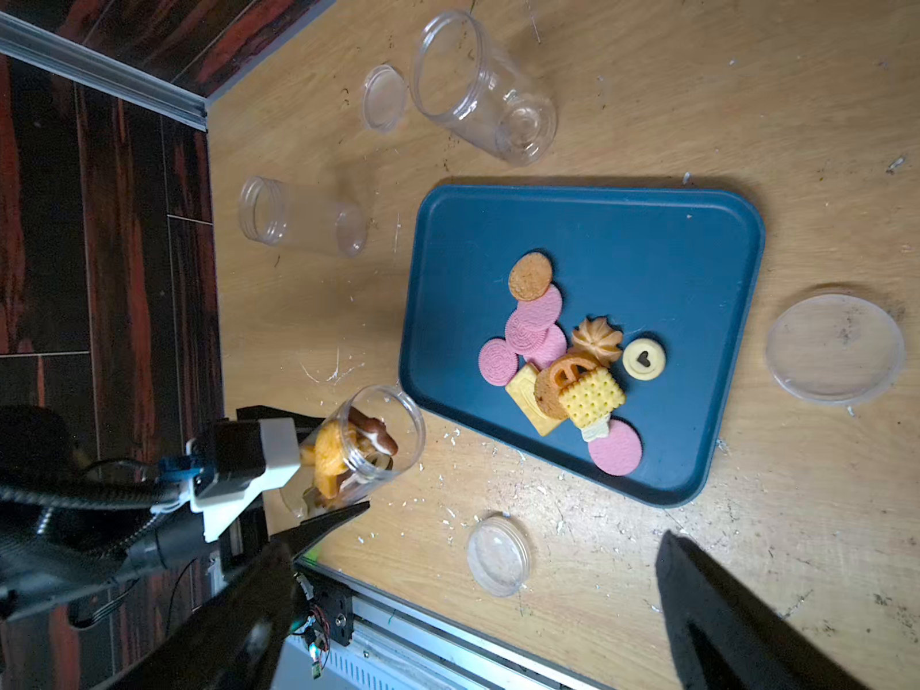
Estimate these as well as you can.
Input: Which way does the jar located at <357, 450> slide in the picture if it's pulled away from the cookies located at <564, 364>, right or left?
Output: left
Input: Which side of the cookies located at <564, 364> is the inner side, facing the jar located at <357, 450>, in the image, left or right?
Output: left
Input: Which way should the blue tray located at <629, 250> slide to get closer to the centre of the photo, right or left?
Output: left
